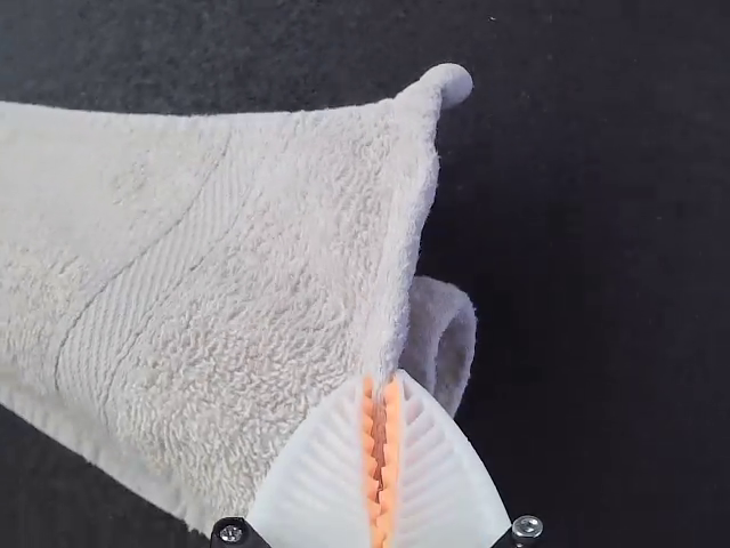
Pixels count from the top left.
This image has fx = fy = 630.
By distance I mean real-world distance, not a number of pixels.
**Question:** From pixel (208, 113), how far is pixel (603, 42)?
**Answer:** 13.6 centimetres

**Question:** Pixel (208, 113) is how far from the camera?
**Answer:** 20.4 centimetres

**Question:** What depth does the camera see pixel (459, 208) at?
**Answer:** 17.3 centimetres

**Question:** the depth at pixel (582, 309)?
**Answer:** 15.7 centimetres

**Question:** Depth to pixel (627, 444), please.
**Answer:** 14.5 centimetres

